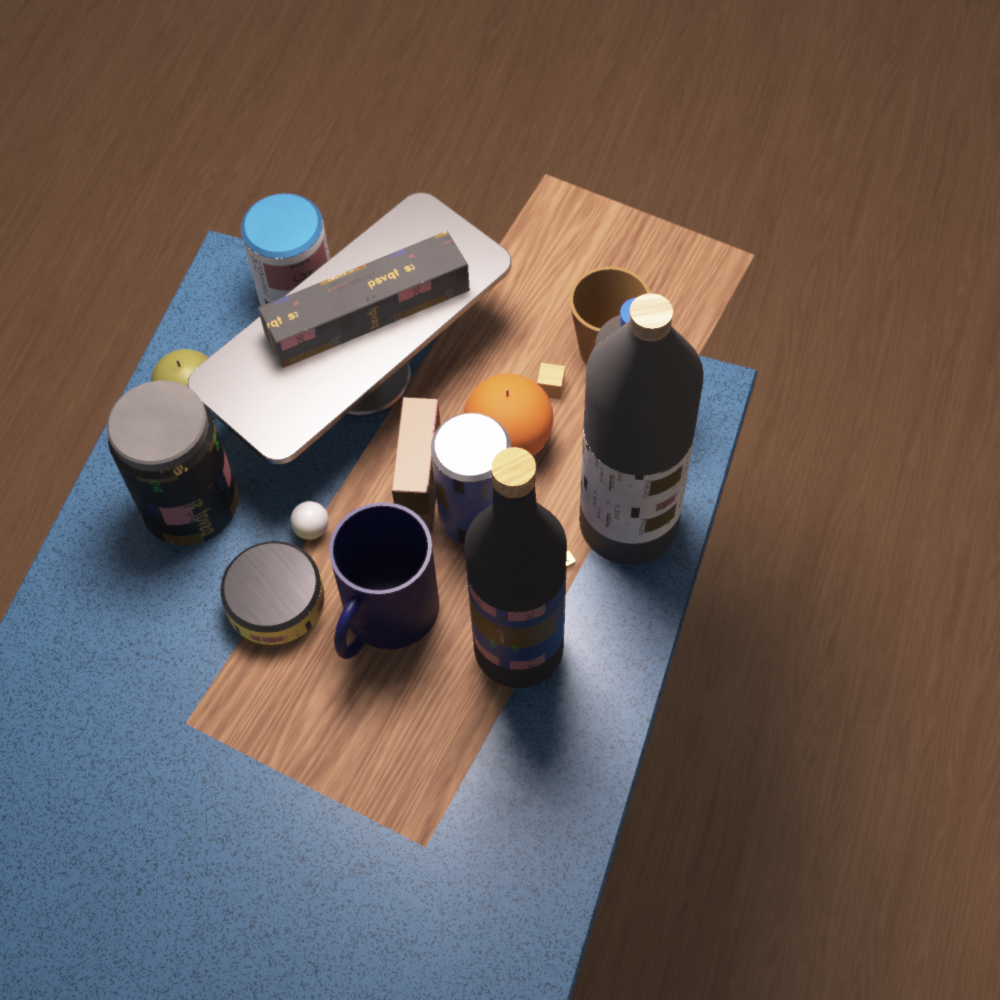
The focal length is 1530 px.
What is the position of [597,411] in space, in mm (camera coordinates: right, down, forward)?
(73, -66, 1148)

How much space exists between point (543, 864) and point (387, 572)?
11.30 inches

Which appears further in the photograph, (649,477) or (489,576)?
(649,477)

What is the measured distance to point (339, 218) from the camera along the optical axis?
2.590 m

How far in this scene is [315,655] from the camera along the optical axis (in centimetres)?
129.6

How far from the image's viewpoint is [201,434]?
4.068 feet

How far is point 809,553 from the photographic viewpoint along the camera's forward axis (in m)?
2.264

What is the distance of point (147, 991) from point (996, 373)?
5.658 ft

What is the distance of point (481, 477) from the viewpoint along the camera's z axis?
1238 millimetres

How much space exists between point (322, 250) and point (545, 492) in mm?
301

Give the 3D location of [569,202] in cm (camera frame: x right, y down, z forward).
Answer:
(6.9, -29.6, 152.7)

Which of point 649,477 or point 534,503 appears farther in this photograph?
point 649,477

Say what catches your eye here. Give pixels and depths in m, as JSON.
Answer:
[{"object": "bottle", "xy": [638, 434], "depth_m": 1.142}, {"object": "ball", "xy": [309, 520], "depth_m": 1.323}]

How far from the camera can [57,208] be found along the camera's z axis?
2615 millimetres

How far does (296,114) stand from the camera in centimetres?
270.6

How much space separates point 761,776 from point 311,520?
1.002 metres

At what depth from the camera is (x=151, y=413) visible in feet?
4.096

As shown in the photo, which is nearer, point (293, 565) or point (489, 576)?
point (489, 576)
